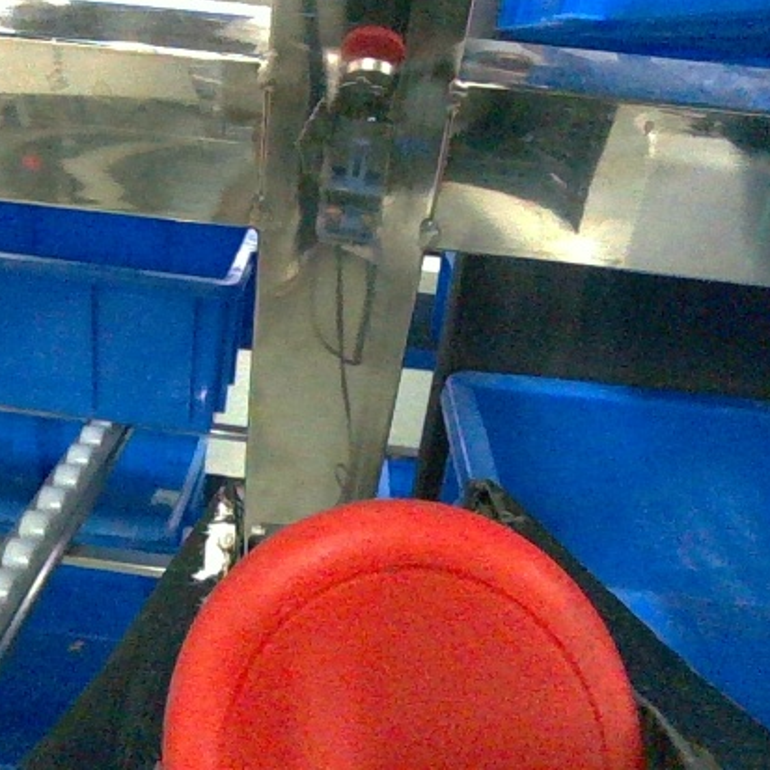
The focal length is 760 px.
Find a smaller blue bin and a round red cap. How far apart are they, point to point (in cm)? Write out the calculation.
Smaller blue bin: at (84, 314), depth ≈ 69.2 cm
Round red cap: at (392, 634), depth ≈ 6.3 cm
Gap across the image ≈ 20.4 cm
Depth gap = 69.2 - 6.3 = 62.9 cm
Straight-line distance = √(gap across the image² + depth gap²) = √(20.4² + 62.9²) = 66.1 cm
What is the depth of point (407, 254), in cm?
16.8
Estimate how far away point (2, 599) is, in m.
0.519
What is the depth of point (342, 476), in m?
0.206
